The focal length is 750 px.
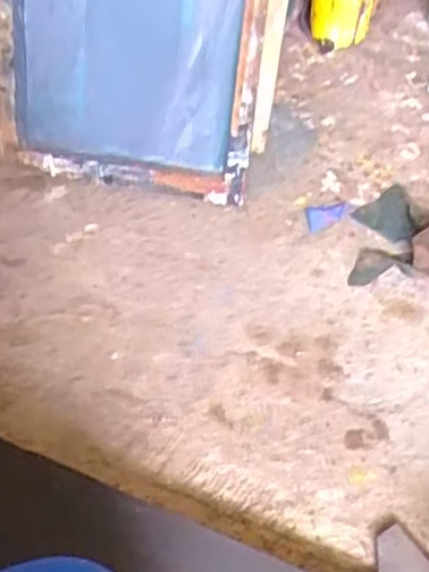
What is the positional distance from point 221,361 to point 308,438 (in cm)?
14.0

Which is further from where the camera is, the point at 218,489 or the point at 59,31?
the point at 59,31

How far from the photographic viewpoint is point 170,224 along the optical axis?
41.30 inches

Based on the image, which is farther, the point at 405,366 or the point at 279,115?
the point at 279,115

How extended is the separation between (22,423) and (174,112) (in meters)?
0.50

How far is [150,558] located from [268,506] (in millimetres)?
141

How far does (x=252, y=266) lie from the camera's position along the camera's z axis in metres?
0.99

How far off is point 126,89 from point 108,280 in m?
0.30

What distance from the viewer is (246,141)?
1.02 metres

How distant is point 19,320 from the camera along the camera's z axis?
0.90 m

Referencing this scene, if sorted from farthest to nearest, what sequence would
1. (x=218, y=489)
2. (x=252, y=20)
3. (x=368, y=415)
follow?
(x=252, y=20) > (x=368, y=415) > (x=218, y=489)

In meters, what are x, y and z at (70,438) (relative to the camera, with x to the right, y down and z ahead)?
(-0.153, 0.163, 0.795)

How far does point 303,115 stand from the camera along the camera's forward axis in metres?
1.25

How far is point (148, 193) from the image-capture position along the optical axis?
3.547 ft

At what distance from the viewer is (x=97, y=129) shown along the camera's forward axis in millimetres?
1112

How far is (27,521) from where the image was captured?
68.6 centimetres

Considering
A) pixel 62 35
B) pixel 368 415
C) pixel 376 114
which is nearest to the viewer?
pixel 368 415

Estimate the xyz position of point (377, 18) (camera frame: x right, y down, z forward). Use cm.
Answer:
(30.8, -50.2, 147.5)

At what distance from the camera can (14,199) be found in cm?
106.7

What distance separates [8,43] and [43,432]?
53.0cm

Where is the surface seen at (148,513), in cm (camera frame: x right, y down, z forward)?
(-6.1, 21.0, 68.0)

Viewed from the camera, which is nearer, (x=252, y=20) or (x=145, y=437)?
(x=145, y=437)

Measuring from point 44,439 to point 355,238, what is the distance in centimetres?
49.2
